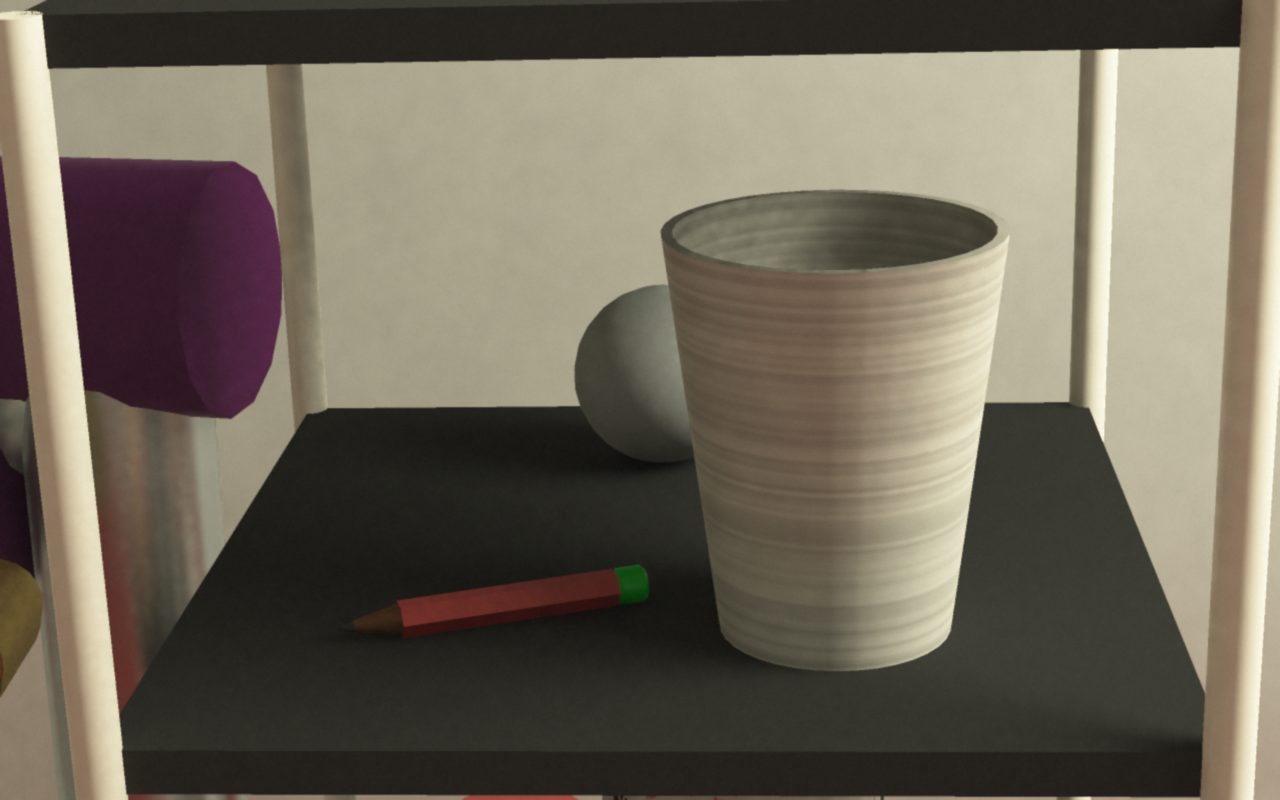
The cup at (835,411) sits 1.8 feet from the camera.
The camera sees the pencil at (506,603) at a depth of 2.0 feet.
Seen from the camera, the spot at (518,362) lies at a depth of 4.3 feet.
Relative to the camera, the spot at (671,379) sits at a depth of 2.3 feet.
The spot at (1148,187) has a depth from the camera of 4.0 feet.
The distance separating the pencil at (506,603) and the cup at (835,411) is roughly 0.4 feet.
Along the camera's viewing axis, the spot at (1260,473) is 1.7 feet out.
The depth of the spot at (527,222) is 4.2 feet.
